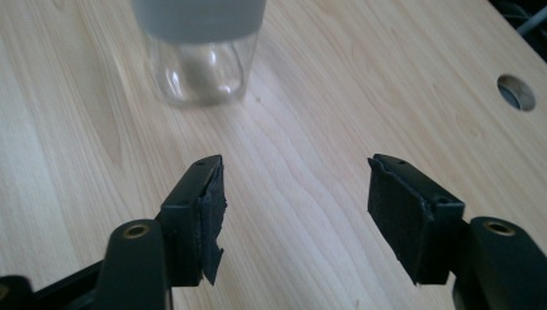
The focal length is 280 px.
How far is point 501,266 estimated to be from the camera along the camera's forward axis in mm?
55

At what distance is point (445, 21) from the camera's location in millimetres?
337

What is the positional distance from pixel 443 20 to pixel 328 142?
0.245 m

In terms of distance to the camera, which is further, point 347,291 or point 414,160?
point 414,160

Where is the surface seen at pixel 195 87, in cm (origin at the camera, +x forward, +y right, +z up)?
(22.1, -6.1, 5.3)

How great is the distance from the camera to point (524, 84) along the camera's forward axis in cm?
32.3

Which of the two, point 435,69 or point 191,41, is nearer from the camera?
point 191,41

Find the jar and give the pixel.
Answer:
(199, 52)

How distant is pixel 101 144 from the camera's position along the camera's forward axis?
0.191 meters

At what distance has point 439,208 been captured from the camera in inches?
2.68

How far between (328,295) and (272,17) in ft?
0.809

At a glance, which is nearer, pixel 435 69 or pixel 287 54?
pixel 287 54

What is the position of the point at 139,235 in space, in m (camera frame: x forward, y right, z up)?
(0.065, -0.031, -0.019)

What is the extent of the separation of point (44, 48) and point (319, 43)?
22.8cm

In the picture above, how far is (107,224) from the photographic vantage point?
173 millimetres

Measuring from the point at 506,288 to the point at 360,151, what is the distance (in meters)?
0.190

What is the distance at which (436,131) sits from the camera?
0.265 meters

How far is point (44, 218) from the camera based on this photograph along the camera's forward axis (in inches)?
6.58
